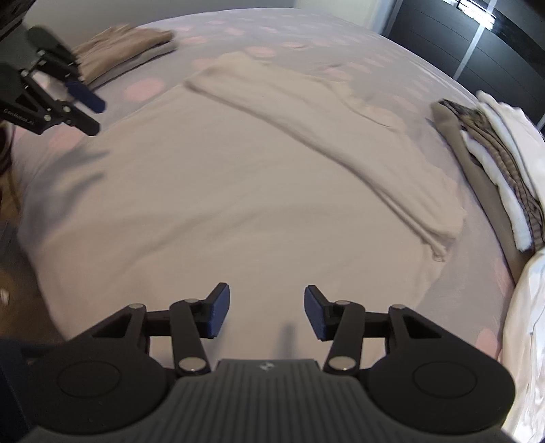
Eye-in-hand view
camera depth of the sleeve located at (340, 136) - 352mm.
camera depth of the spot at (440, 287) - 254mm.
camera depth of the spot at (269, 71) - 413mm.
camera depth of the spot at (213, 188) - 258mm.
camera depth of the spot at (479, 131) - 353mm.
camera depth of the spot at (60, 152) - 256mm.
